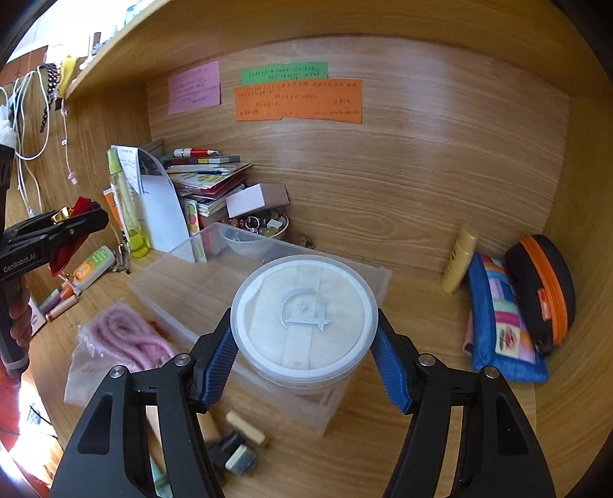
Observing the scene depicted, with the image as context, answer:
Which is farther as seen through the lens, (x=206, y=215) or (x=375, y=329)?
(x=206, y=215)

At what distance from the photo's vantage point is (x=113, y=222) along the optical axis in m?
0.380

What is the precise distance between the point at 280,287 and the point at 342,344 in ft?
0.126

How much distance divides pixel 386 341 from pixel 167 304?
300 mm

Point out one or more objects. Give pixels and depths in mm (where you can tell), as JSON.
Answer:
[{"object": "clear plastic bin", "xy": [373, 281]}, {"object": "small yellow bottle", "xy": [458, 264], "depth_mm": 267}, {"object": "round white lidded jar", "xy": [305, 320], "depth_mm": 98}, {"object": "blue patchwork pouch", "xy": [498, 326], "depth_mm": 171}, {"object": "clear bag", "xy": [123, 337]}, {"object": "desk", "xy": [377, 447], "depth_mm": 148}]

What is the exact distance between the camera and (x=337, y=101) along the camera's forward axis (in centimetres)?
26.7

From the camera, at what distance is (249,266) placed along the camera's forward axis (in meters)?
0.347

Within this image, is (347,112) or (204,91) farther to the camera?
(204,91)

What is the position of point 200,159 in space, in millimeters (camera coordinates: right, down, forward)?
(-167, -155, 340)

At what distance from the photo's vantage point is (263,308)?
10.2 centimetres

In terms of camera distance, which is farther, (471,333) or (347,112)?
(347,112)

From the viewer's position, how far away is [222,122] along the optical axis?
0.342 m

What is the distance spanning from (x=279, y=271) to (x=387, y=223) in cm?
26.4

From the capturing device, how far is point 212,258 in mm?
343

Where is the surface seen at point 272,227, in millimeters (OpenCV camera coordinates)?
(-44, -39, 343)

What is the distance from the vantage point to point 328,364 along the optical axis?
8.6 cm

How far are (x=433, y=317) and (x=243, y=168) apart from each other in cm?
35.6

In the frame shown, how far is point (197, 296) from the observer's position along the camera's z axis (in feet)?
0.990
